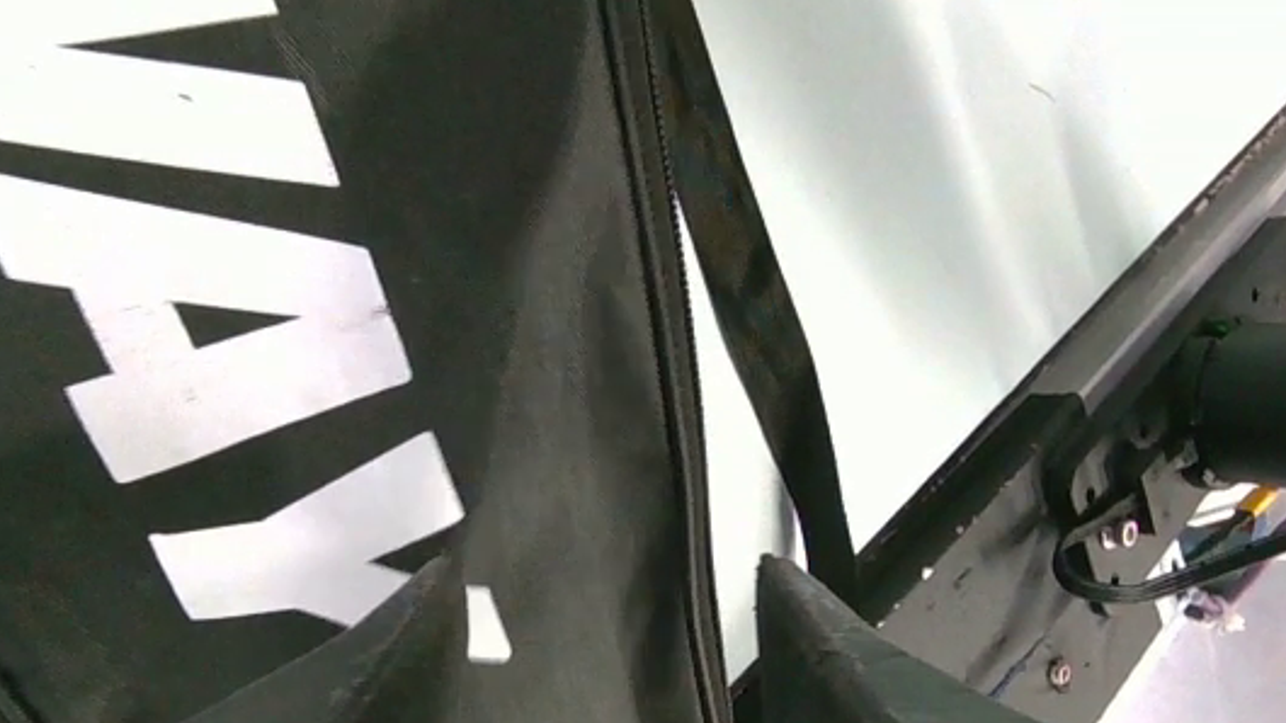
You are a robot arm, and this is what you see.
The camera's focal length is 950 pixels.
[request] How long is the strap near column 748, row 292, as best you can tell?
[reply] about 7 inches
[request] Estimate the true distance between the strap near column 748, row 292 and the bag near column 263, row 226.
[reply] about 5 inches
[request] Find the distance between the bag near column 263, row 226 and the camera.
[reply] about 7 inches
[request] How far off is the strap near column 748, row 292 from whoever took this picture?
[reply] about 10 inches
